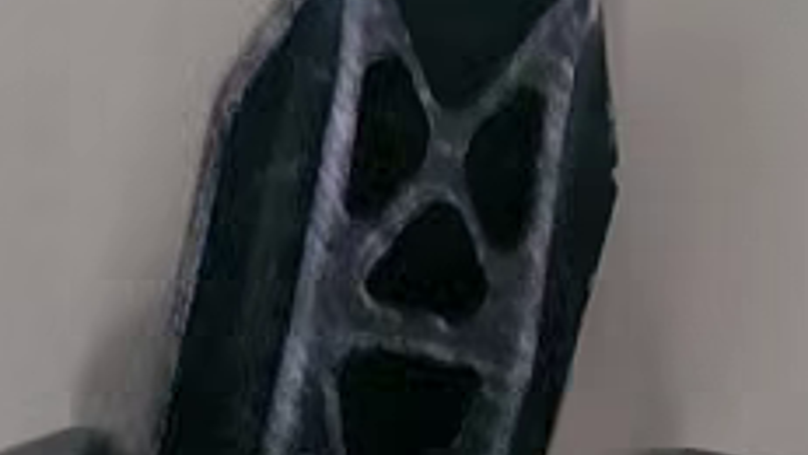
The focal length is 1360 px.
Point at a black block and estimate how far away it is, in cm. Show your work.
Pixel: (407, 176)
Opposite edges: (184, 269), (571, 352)
Size in pixels = √((571 − 184)² + (352 − 269)²) = 396 px
Actual size ≈ 2.5 cm
Depth = focal length × actual size / size in pixels = 1360 × 2.5 / 396 = 8.6 cm
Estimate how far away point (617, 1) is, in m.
0.096
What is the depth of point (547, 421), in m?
0.087
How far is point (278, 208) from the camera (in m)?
0.083
